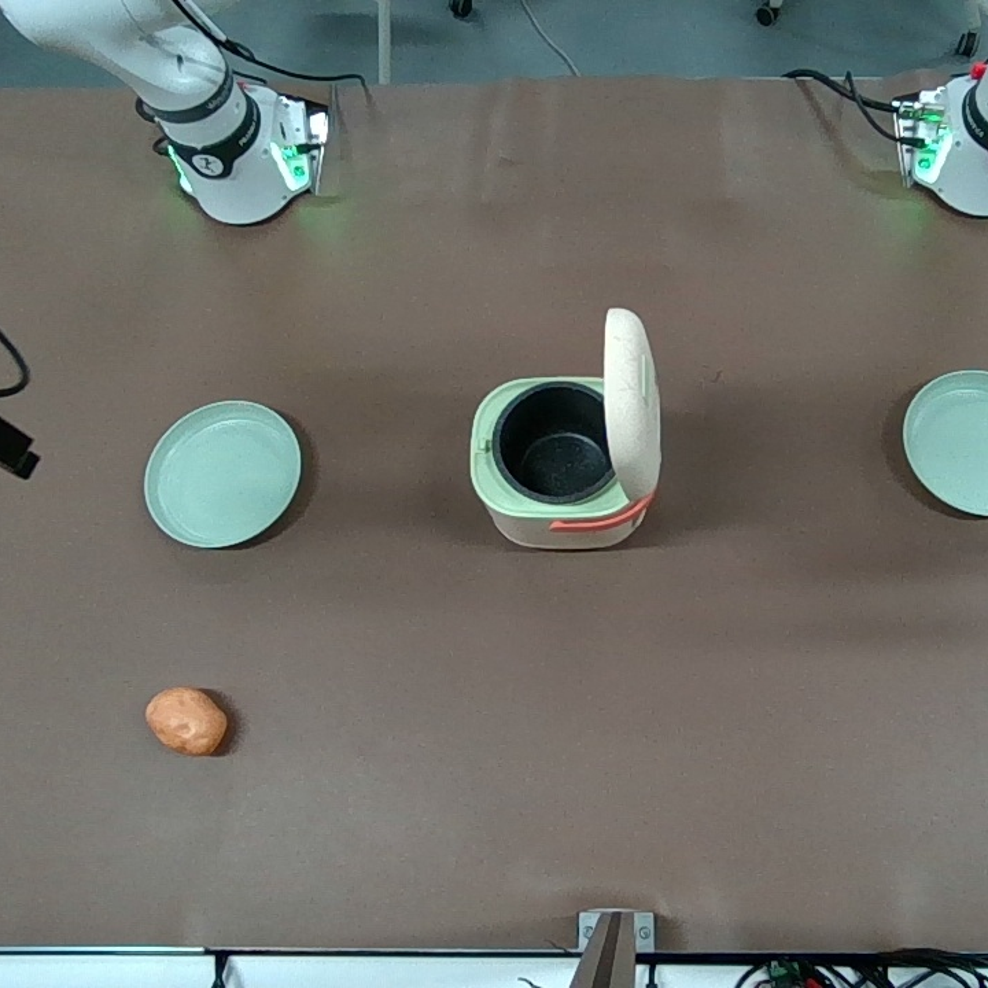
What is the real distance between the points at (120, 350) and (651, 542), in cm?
77.2
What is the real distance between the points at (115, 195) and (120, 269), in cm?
13.5
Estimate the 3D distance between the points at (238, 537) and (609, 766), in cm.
53.7
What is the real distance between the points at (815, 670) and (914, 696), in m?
0.115
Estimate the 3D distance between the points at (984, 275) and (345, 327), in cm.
87.9
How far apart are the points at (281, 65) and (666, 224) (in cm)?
174.9
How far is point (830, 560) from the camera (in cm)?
110.0
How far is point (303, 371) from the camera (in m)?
1.215
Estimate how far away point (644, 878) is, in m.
0.975
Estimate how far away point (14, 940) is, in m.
0.969
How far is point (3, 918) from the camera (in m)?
0.980
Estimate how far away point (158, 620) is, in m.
1.097
